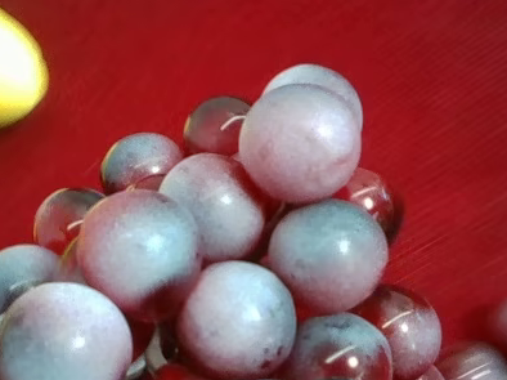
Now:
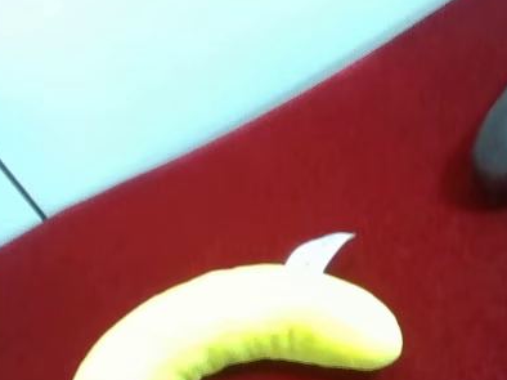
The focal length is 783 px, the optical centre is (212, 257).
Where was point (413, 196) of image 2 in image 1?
out of view
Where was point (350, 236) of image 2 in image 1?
out of view
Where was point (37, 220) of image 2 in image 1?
out of view
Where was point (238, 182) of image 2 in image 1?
out of view
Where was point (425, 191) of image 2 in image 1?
out of view
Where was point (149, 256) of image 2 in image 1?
out of view
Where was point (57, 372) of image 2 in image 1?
out of view
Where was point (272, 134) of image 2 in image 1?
out of view
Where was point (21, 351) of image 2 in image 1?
out of view
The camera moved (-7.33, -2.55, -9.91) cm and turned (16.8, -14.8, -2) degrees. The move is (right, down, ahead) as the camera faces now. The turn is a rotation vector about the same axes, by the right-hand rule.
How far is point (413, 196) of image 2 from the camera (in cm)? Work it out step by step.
In image 1: out of view, so can't triangulate
Estimated depth ≈ 43.1 cm
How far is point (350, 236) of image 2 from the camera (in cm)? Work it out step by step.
In image 1: out of view, so can't triangulate
Estimated depth ≈ 42.0 cm
